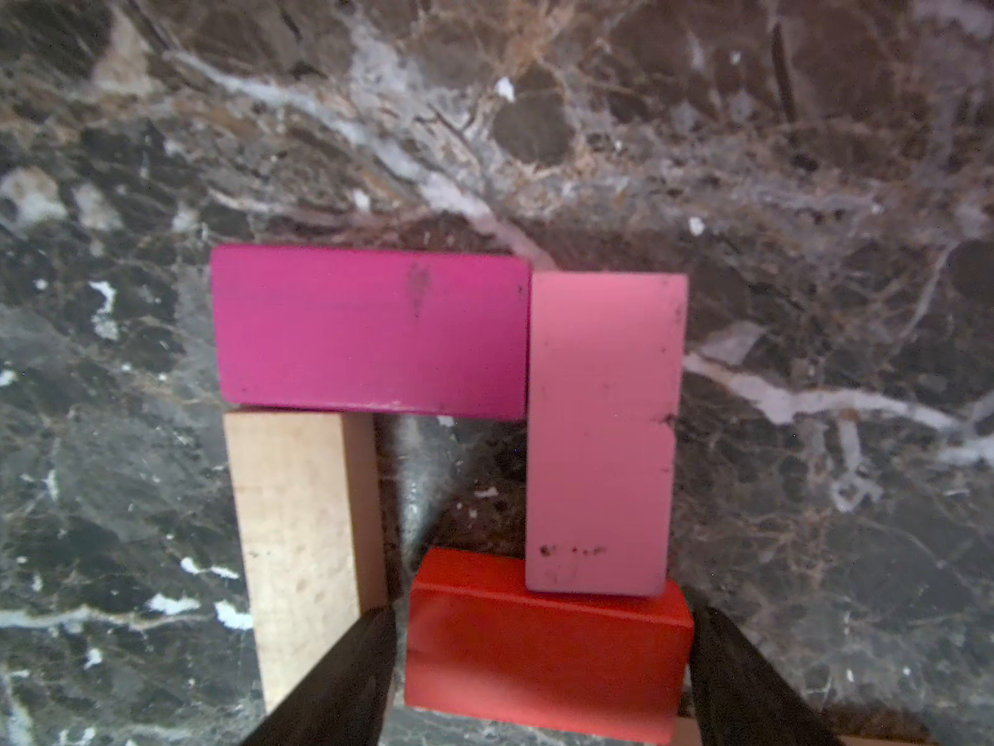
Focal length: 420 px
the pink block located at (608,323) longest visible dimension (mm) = 60
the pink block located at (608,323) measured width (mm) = 28
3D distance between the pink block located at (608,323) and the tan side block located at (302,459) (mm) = 66
